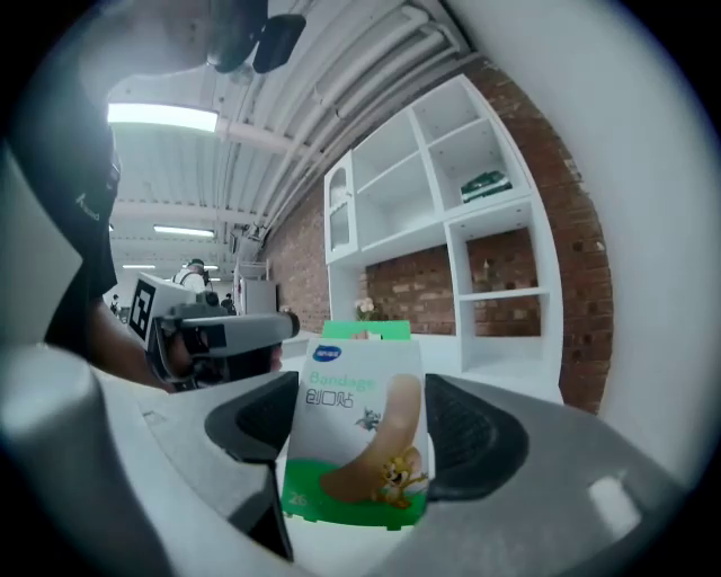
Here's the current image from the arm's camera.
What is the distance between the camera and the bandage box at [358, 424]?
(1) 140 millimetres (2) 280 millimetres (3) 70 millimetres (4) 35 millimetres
3
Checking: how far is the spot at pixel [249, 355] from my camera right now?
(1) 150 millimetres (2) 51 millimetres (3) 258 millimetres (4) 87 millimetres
1
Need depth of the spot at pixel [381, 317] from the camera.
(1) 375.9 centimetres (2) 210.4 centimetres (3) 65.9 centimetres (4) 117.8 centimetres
4
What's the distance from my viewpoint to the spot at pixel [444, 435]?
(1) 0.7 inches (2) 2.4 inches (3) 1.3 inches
2
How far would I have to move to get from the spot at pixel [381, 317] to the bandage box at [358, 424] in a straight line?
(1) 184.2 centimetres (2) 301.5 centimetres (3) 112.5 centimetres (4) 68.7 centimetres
3
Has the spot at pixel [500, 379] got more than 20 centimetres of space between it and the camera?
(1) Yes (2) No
1
